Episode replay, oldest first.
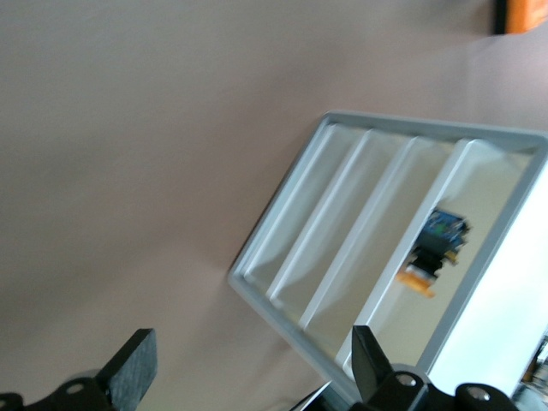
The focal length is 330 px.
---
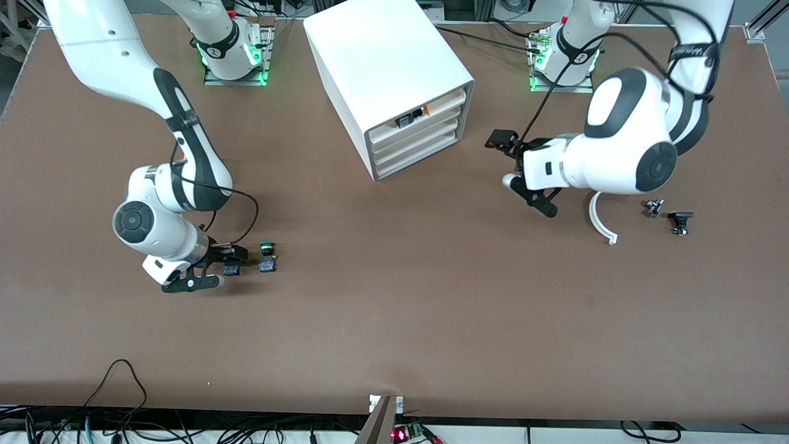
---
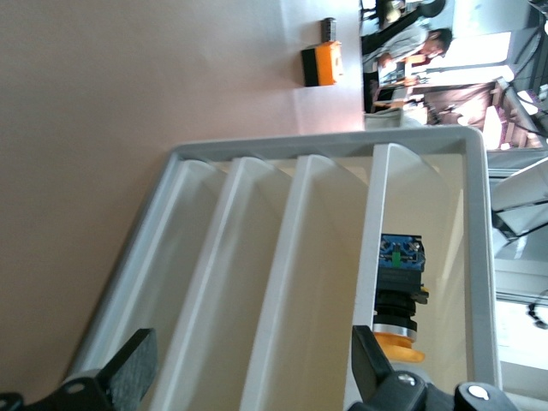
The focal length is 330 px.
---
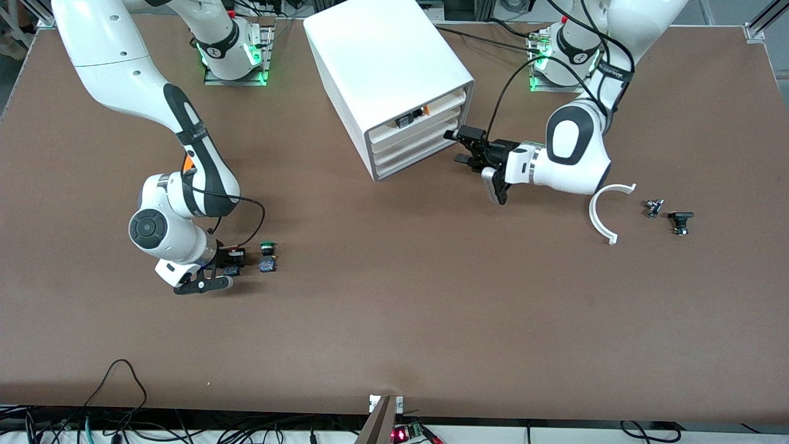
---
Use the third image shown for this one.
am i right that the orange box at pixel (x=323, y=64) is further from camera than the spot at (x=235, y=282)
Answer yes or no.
yes
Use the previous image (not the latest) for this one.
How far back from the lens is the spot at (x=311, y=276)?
257 millimetres
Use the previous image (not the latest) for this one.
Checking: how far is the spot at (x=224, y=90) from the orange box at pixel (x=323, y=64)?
333 millimetres
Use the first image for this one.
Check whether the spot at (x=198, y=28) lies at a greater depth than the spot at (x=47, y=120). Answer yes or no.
yes
